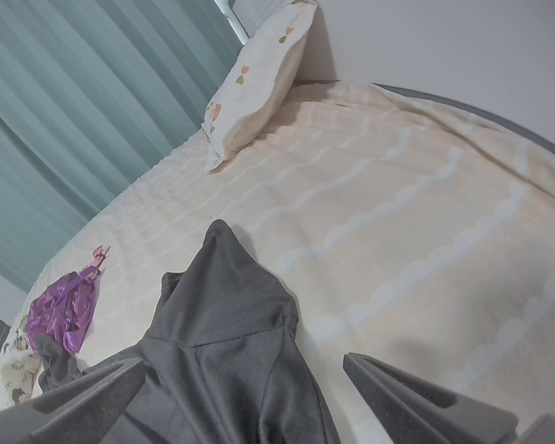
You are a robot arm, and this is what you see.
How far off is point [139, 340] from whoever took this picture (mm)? around 208 mm
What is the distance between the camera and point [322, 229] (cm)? around 22.4 cm
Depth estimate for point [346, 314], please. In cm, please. around 15.1 cm
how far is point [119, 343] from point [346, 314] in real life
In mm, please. around 288 mm
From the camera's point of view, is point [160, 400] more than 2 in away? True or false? true
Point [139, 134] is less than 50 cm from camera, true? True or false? false
